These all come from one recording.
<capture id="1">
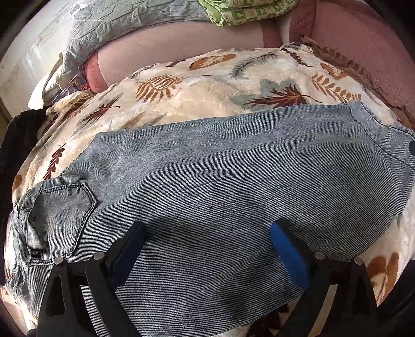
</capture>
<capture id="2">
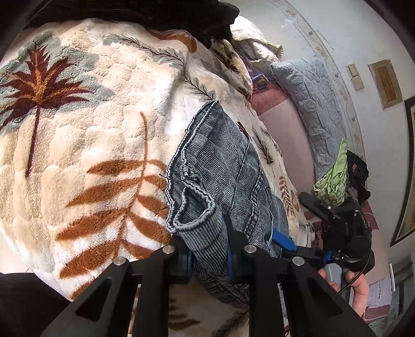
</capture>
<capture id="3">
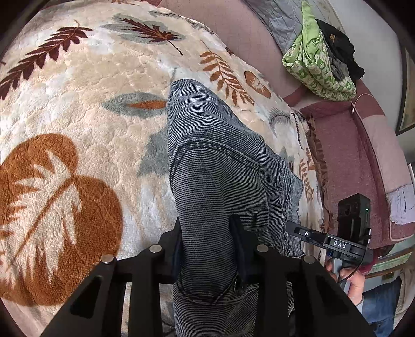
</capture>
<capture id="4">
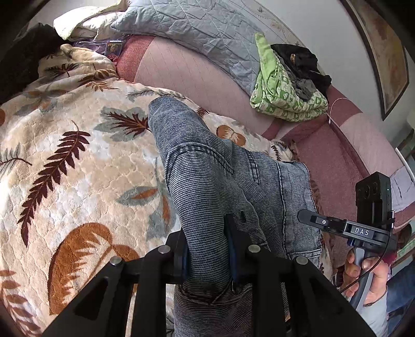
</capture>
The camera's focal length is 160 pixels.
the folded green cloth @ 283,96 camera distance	19.1 in
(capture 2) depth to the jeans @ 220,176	5.8 in
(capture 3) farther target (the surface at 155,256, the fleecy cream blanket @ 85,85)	the fleecy cream blanket @ 85,85
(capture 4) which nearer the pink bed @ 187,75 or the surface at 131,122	the surface at 131,122
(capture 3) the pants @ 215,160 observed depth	4.2 in
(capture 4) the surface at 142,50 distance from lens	14.9 in
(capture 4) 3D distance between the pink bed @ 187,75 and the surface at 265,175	19.5 in
